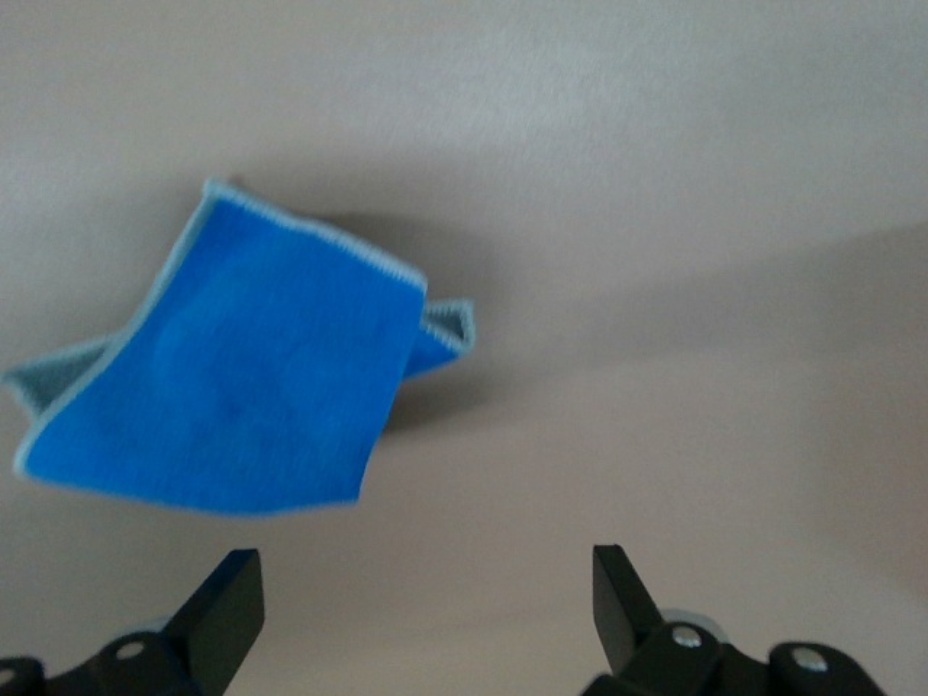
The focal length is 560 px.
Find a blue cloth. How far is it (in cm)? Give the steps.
Position in the image: (239, 398)
Edges: (134, 497), (337, 231)
Span in pixels = √((337 − 134)² + (497 − 231)²) = 335 px
Physical span ≈ 14.0 cm
Depth = focal length × physical span / span in pixels = 560 × 14.0 / 335 = 23.4 cm
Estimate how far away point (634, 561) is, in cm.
32.7
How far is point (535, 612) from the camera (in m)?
0.333
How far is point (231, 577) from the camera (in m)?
0.130
